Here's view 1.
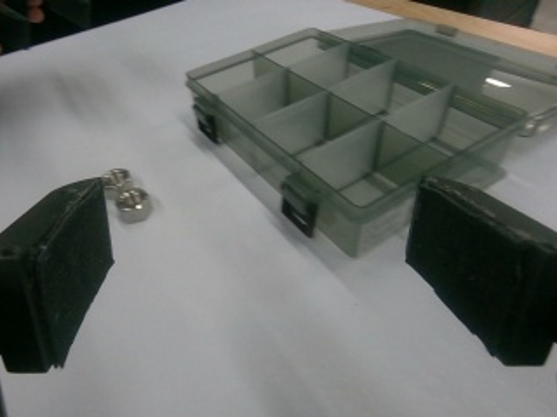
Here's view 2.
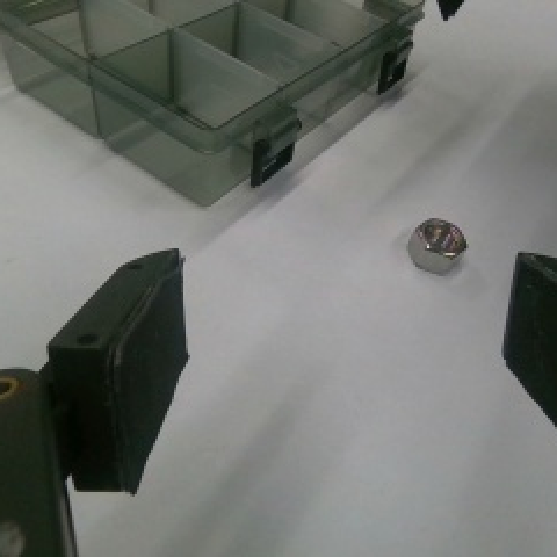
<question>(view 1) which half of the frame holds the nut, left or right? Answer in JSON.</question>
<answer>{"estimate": "left"}</answer>
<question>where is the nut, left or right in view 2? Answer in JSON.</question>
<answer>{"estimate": "right"}</answer>
